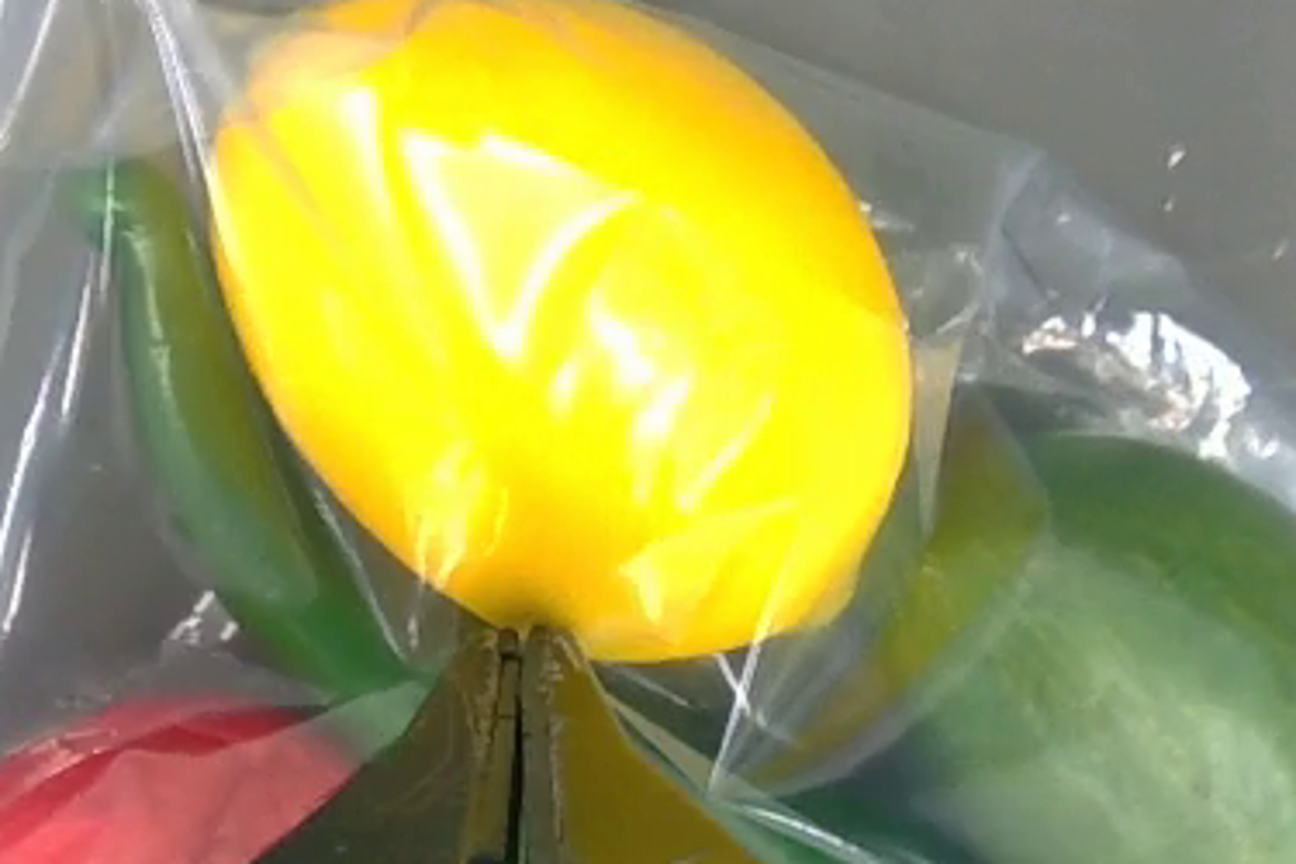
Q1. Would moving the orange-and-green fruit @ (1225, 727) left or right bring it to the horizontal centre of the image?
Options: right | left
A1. left

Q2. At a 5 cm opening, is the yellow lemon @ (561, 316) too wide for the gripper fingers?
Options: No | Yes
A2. Yes

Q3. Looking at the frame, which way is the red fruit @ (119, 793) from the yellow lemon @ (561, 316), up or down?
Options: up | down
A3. down

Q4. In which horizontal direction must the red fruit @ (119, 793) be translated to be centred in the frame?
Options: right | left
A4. right

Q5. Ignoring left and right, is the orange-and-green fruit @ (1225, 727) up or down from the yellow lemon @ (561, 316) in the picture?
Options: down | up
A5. down

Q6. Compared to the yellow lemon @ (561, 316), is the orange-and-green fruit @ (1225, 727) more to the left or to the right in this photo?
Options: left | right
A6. right

